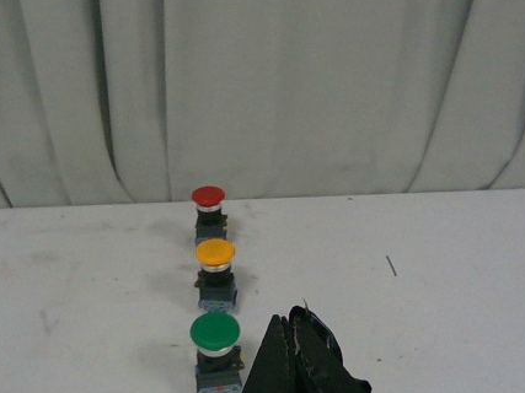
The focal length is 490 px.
For a two-finger grasp, how wide is the green button at column 215, row 330? 3.6 centimetres
What's the distance from my viewpoint to the yellow button at column 215, row 252? 45.7 centimetres
Depth to the green button at column 215, row 330, please. 36.9 centimetres
Tell me the distance between the camera and the red-capped button at column 207, row 195. 55.3 centimetres
